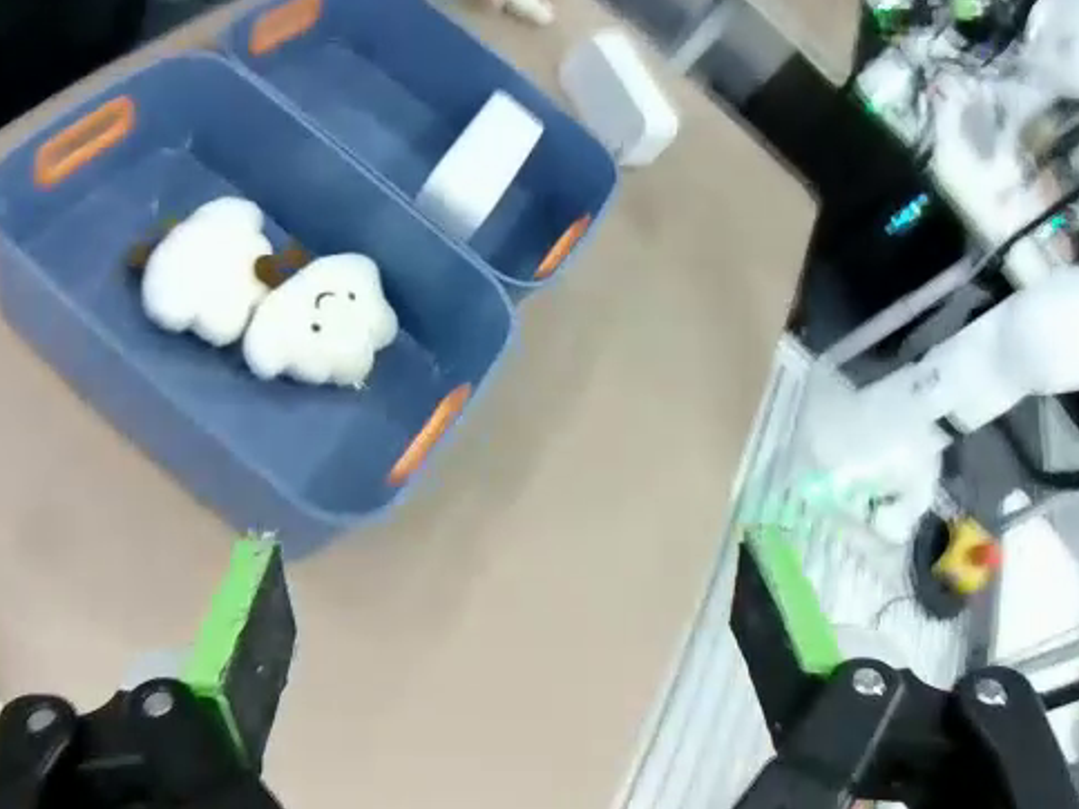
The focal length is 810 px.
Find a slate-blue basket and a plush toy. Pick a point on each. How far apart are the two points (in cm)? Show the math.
Slate-blue basket: at (300, 461), depth: about 46.2 cm
Plush toy: at (320, 331), depth: about 45.4 cm
Gap across the image: about 7.8 cm
Depth gap = 46.2 - 45.4 = 0.8 cm
Total distance = sqrt(gap across the image^2 + depth gap^2) = sqrt(7.8^2 + 0.8^2) = 7.8 cm
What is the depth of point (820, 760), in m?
0.08
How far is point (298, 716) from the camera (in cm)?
38.9
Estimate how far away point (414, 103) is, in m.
0.67
